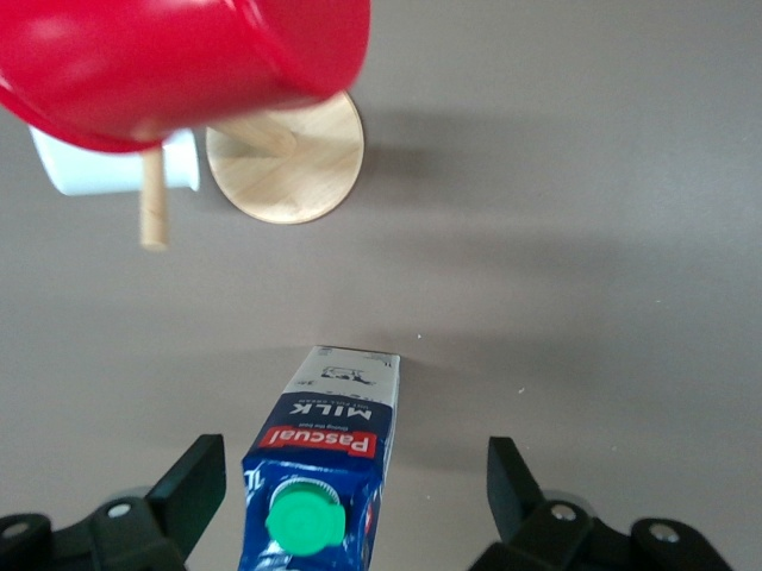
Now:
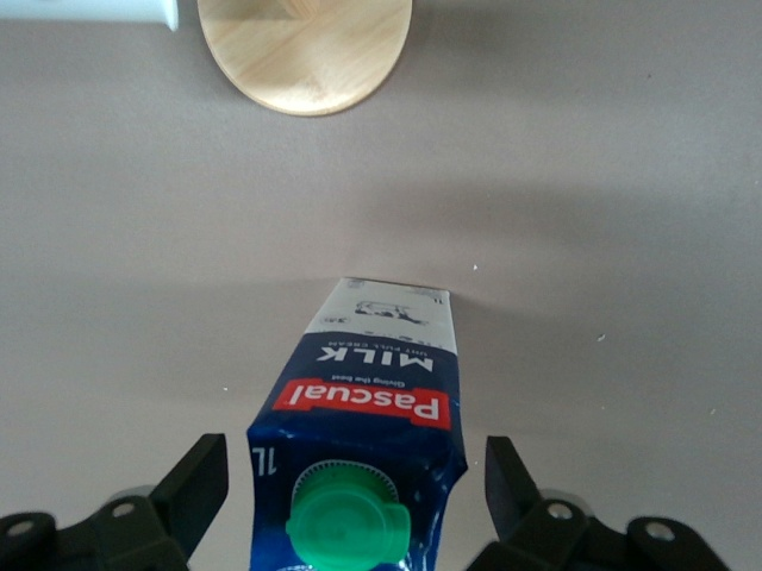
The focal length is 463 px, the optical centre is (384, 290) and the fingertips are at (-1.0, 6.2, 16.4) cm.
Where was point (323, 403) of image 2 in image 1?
[291, 442]
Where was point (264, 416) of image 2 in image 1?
[253, 451]
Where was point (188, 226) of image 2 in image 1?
[192, 307]
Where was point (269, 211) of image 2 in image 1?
[257, 294]
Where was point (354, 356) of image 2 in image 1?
[316, 409]
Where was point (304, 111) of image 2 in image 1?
[284, 220]
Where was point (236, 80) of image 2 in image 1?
[233, 199]
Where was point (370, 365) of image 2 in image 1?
[326, 416]
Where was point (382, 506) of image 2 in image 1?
[327, 507]
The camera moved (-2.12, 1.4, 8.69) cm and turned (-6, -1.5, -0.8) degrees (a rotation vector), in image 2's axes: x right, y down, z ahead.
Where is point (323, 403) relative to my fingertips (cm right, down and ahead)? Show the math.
Same point in image 1: (291, 442)
Lens distortion: small
With the camera's turn undone = (291, 442) rotated by (6, 1.5, 0.8) degrees = (304, 388)
Disparity in x = 304 - 323 = -19 px
Pixels from centre = 304 - 384 = -80 px
Depth = (focal length * move right - pixels from centre * move ahead) / disparity = (463 * (-2.12) - (-80) * 8.69) / (-19) = (-981.56 - (-695.2)) / (-19) = -286.36 / (-19) = 15.1 cm
Right of the camera = (x - centre x) * depth / focal length = (323 - 384) * 15.1 / 463 = -2.0 cm
Down from the camera = (y - centre y) * depth / focal length = (403 - 290) * 15.1 / 463 = 3.7 cm
From the fingertips = (right, down, depth) - fingertips = (-2.0, 3.7, 15.1) - (-1.0, 6.2, 16.4) = (-1.0, -2.5, -1.3) cm
Would closing now pinch that exact spot? no
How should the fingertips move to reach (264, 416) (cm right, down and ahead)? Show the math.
Same point in image 1: (253, 451)
Lens distortion: small
With the camera's turn undone = (253, 451) rotated by (6, 1.5, 0.8) degrees = (268, 396)
Disparity in y = 396 - 416 = -20 px
Pixels from centre = 396 - 290 = 106 px
Depth = (focal length * move down - pixels from centre * move ahead) / disparity = (463 * 1.4 - 106 * 8.69) / (-20) = (648.2 - 921.14) / (-20) = -272.94 / (-20) = 13.6 cm
Right of the camera = (x - centre x) * depth / focal length = (264 - 384) * 13.6 / 463 = -3.5 cm
Down from the camera = (y - centre y) * depth / focal length = (416 - 290) * 13.6 / 463 = 3.7 cm
From the fingertips = (right, down, depth) - fingertips = (-3.5, 3.7, 13.6) - (-1.0, 6.2, 16.4) = (-2.5, -2.5, -2.8) cm
Would closing now pinch that exact spot? no
